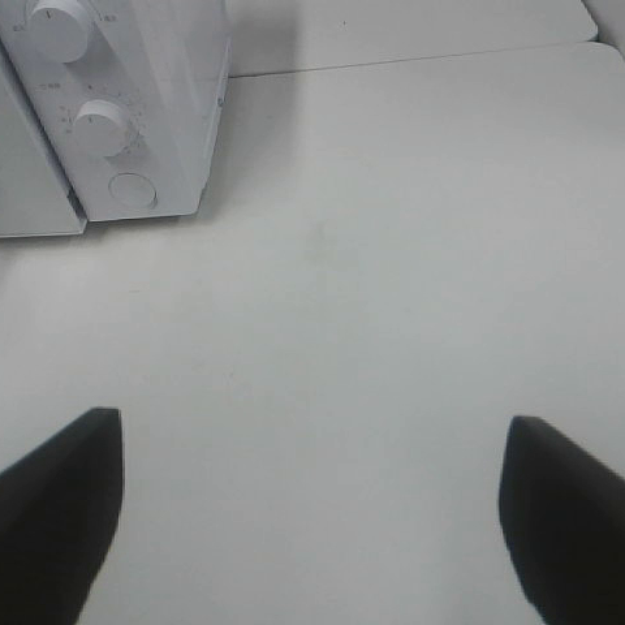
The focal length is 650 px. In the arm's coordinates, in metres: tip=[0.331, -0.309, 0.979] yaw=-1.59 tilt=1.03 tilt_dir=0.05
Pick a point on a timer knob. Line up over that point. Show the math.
Timer knob: pixel (60, 25)
Going straight down, the gripper lands: below the picture
Offset right in the picture ≈ -0.164 m
Offset up in the picture ≈ 0.331 m
Picture right, in the arm's axes = (cos(yaw), sin(yaw)) = (cos(-1.59), sin(-1.59)) = (-0.019, -1.000)
Picture up, in the arm's axes = (-sin(yaw), cos(yaw)) = (1.000, -0.019)
Move = offset right × picture right + offset up × picture up = -0.164 × (-0.019, -1.000) + 0.331 × (1.000, -0.019) = (0.334, 0.158) m
Target = tip + move = (0.331, -0.309) + (0.334, 0.158) = (0.665, -0.151) m
Length of the move = √(0.334² + 0.158²) = 0.369 m
Lined up before the move (within 0.02 m)? 0.369 ≥ 0.02, so no
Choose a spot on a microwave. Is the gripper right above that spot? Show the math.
Microwave: pixel (54, 116)
Going straight down, the gripper lands: below the picture
Offset right in the picture ≈ -0.199 m
Offset up in the picture ≈ 0.337 m
Picture right, in the arm's axes = (cos(yaw), sin(yaw)) = (cos(-1.59), sin(-1.59)) = (-0.019, -1.000)
Picture up, in the arm's axes = (-sin(yaw), cos(yaw)) = (1.000, -0.019)
Move = offset right × picture right + offset up × picture up = -0.199 × (-0.019, -1.000) + 0.337 × (1.000, -0.019) = (0.341, 0.193) m
Target = tip + move = (0.331, -0.309) + (0.341, 0.193) = (0.672, -0.116) m
Length of the move = √(0.341² + 0.193²) = 0.392 m
Lined up (within 0.02 m)? 0.392 ≥ 0.02, so no
